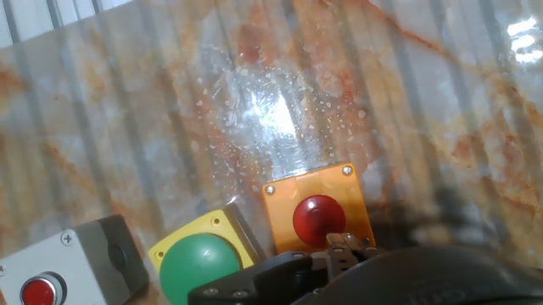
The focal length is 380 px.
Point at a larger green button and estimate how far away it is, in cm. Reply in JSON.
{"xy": [200, 261], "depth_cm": 28.7}
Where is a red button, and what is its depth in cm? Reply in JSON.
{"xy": [319, 214], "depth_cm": 28.8}
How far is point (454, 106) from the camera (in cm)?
37.0
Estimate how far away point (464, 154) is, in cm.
37.0
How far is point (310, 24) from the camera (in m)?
0.376
